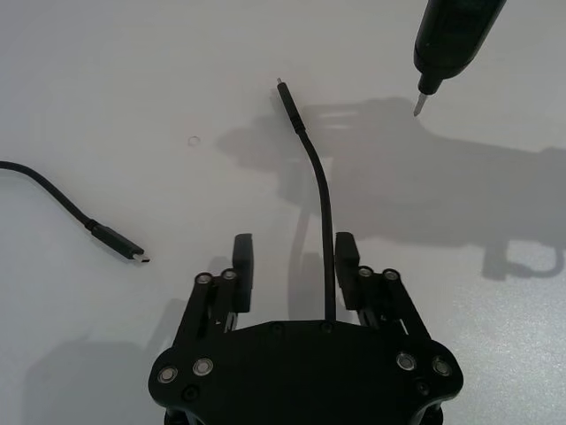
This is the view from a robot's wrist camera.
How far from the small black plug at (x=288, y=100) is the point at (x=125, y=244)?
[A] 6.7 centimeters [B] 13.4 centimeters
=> B
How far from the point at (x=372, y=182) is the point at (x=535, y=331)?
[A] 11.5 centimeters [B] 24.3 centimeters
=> A
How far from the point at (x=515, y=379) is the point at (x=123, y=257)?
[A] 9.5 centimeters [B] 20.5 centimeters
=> B
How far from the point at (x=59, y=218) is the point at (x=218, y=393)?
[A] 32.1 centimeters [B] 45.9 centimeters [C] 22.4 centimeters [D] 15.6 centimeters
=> D
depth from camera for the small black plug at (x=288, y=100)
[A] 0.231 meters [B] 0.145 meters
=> A
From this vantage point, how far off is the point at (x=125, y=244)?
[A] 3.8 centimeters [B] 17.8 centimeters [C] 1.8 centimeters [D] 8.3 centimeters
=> B
